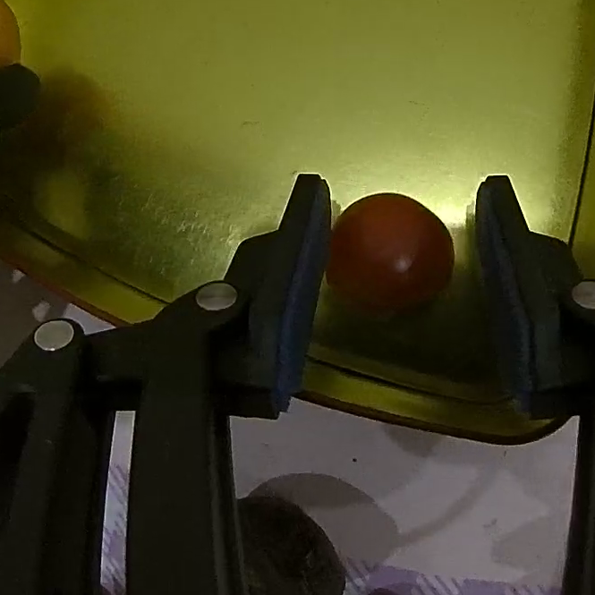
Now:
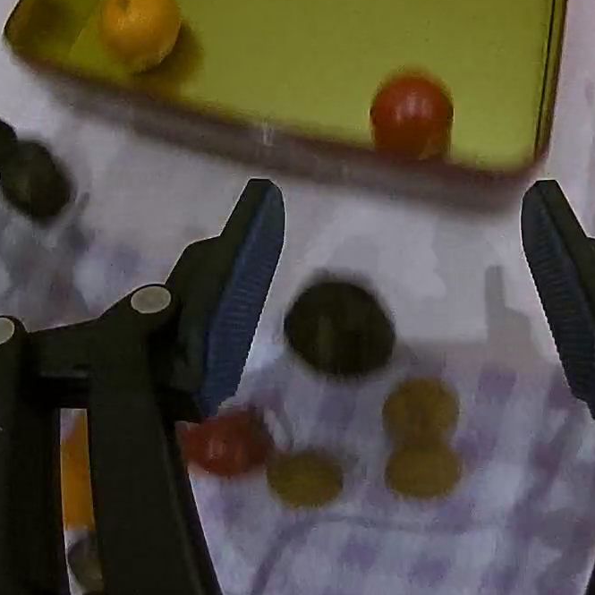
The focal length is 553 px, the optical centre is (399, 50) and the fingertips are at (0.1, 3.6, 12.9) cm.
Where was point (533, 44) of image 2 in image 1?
[572, 82]
